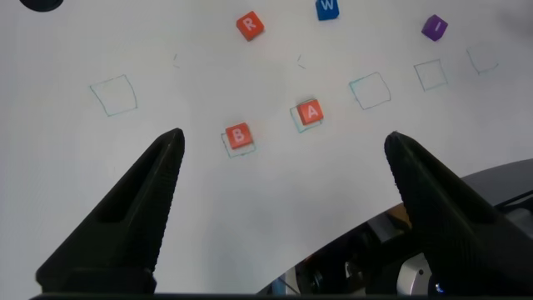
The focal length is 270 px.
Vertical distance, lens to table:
391 mm.
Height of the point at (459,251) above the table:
321 mm.
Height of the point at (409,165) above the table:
297 mm.
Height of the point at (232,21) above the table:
0 mm.
